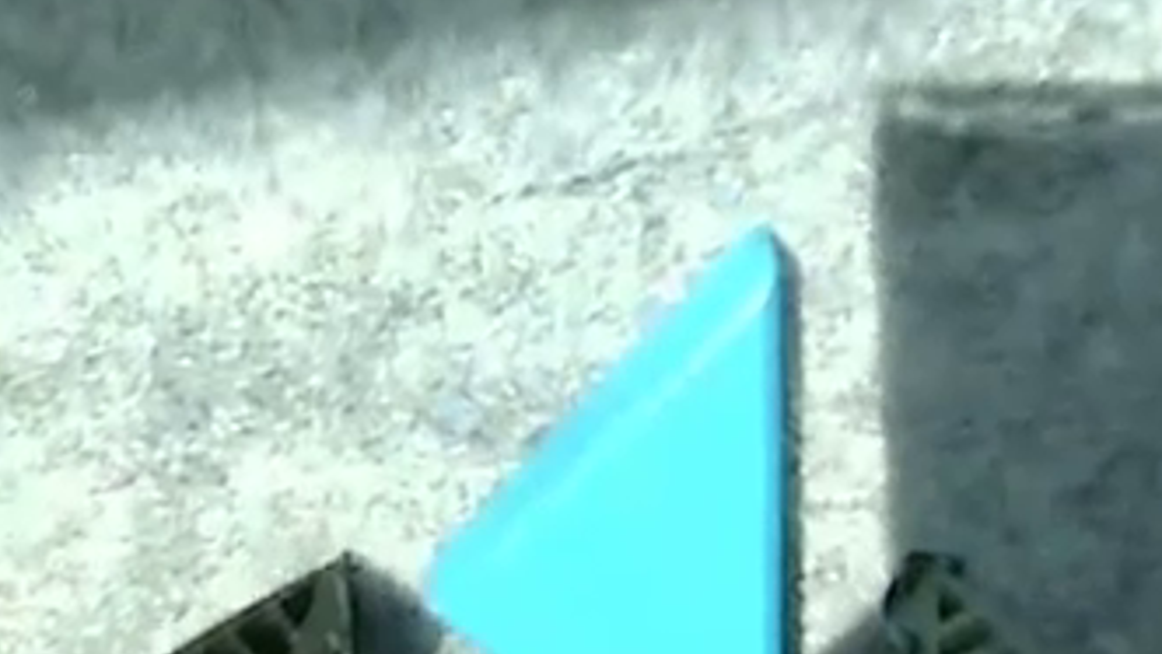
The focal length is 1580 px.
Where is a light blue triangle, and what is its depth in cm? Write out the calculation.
Location: (621, 568)
Edges: (449, 541), (785, 538)
Span in pixels = sqrt((785 - 449)**2 + (541 - 538)**2) = 336 px
True span ~ 2.4 cm
Distance from the camera = focal length * true span / span in pixels = 1580 * 2.4 / 336 = 11.3 cm
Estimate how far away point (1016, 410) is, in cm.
11.1
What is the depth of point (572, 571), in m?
0.113
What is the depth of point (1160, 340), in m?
0.109
